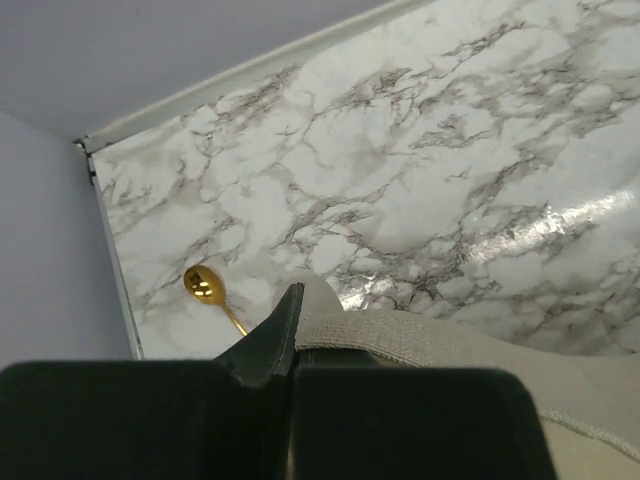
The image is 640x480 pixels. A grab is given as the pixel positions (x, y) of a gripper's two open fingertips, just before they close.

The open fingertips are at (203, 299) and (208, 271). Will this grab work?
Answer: No

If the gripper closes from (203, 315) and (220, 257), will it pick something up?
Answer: Yes

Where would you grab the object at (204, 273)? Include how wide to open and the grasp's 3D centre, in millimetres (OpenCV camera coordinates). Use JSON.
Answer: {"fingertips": [[203, 312], [208, 258]], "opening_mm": 66, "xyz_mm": [-142, 49, 477]}

